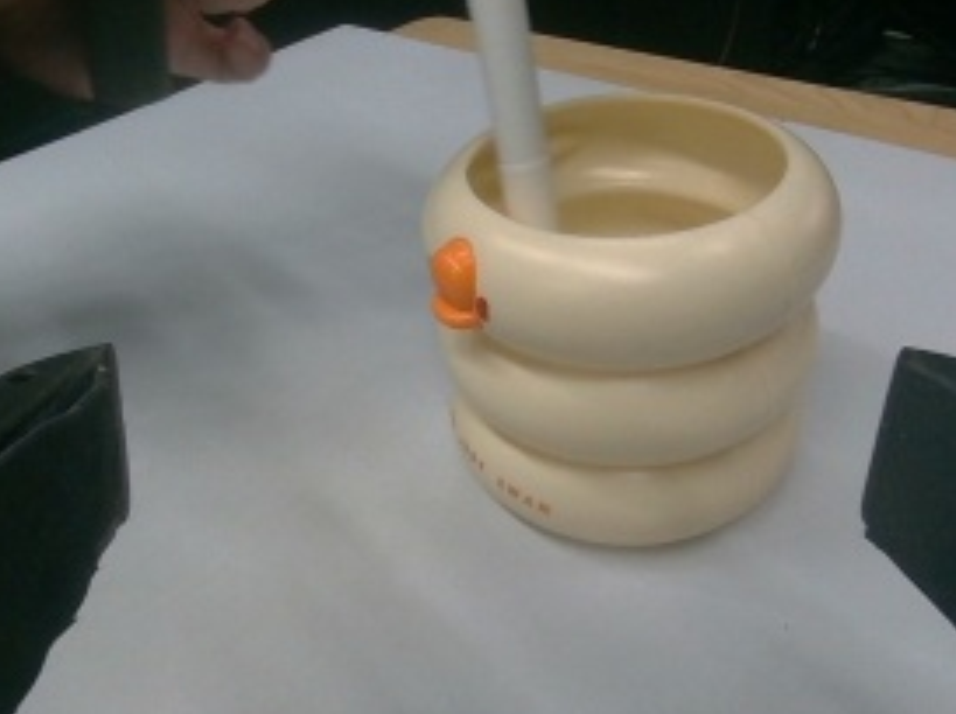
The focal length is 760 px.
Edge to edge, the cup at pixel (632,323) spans 0.093m.
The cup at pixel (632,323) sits 0.164m from the camera.
